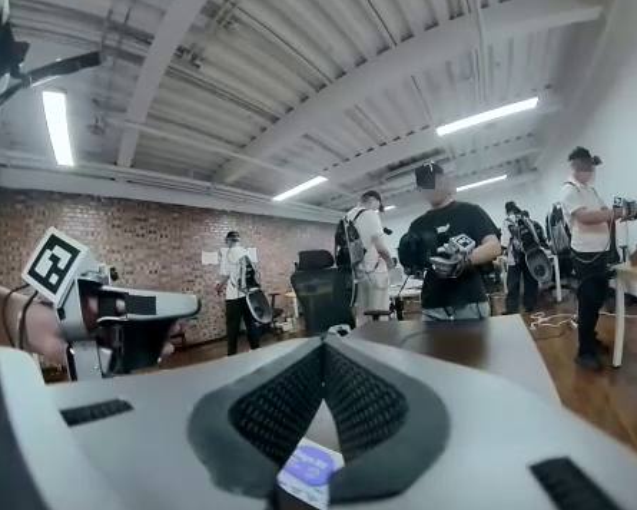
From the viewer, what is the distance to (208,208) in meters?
3.589

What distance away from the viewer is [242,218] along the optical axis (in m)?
4.137

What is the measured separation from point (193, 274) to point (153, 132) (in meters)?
2.299

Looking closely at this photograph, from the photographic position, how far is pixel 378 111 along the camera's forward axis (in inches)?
91.32

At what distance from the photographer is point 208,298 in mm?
3453

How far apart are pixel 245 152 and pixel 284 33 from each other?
5.867ft

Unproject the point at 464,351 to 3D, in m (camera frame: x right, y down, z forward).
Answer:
(0.481, 0.333, 0.617)

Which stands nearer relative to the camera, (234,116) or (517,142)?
(234,116)

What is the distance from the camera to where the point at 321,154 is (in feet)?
10.897

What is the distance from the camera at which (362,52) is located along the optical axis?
1457 mm

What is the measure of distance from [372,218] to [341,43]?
63.81 inches

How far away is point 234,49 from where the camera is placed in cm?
128.7

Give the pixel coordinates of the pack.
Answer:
(308,474)

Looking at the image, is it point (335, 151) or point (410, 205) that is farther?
point (410, 205)

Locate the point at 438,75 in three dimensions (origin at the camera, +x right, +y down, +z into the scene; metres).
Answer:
(1.301, -1.905, 1.672)

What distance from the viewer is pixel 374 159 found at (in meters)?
3.291

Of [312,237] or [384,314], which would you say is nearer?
[384,314]

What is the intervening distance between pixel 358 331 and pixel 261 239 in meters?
3.709
